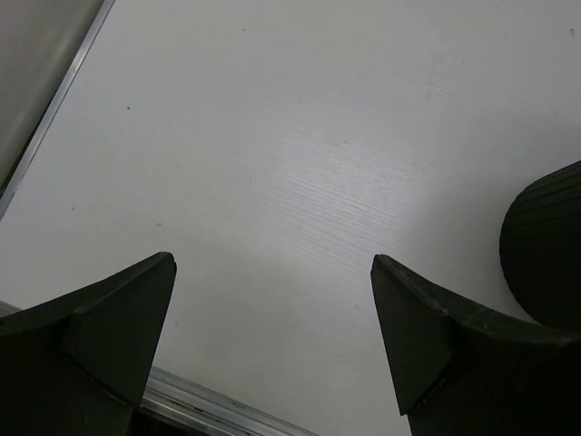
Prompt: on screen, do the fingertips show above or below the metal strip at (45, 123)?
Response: below

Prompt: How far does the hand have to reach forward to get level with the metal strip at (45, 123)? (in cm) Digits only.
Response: 24.3

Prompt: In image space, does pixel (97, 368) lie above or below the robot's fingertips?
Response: below

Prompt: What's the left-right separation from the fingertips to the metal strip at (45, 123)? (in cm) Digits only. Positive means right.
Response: -25.6

